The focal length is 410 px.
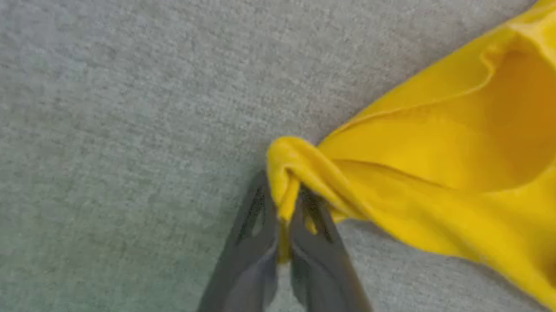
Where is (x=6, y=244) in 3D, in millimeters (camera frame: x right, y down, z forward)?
(-64, 21, 94)

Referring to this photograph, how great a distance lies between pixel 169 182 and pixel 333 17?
0.201ft

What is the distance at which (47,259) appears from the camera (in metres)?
0.097

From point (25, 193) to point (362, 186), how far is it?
86 millimetres

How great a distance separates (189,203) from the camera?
0.342ft

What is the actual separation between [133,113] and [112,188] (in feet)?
0.064

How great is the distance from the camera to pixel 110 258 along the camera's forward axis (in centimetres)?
10.1

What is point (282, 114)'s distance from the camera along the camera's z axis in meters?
0.109

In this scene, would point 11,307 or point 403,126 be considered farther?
point 403,126

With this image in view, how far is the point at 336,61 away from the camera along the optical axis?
11.1cm

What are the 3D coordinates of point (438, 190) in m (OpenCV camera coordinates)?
(0.047, 0.010, 0.120)

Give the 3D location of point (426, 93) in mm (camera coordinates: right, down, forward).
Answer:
(42, -18, 116)

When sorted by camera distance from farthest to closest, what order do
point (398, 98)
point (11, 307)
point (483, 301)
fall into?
point (483, 301) → point (398, 98) → point (11, 307)

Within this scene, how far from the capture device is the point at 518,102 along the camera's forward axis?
0.399 ft

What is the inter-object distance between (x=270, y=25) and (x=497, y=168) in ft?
0.254

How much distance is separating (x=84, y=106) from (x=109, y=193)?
0.022 metres

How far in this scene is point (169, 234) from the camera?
10.4 cm

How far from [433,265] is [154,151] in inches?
3.73

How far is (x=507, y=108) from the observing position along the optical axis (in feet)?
0.402

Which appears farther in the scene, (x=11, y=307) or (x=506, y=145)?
(x=506, y=145)

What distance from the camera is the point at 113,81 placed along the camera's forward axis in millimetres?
95

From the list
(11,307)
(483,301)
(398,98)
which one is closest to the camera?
(11,307)
